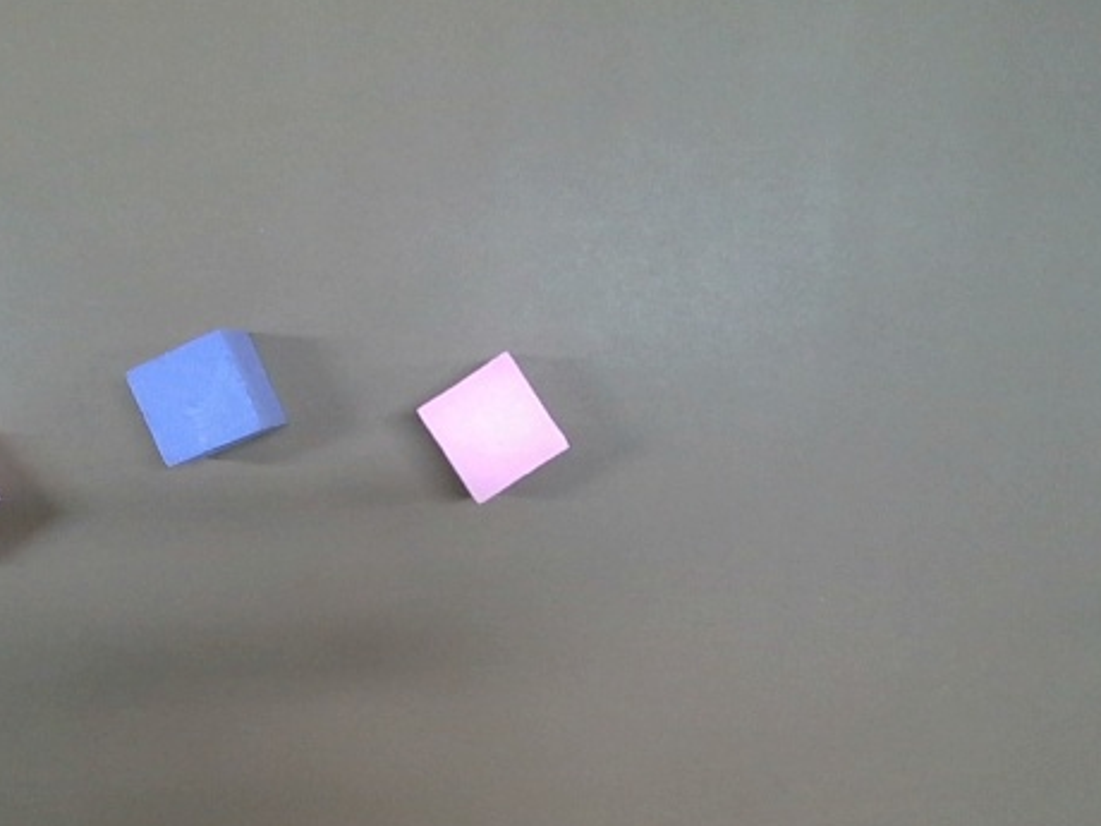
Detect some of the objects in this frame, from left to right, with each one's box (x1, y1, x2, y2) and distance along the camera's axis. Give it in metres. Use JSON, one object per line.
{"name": "blue cube", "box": [127, 330, 287, 467], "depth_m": 0.504}
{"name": "pink cube", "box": [419, 352, 570, 503], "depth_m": 0.504}

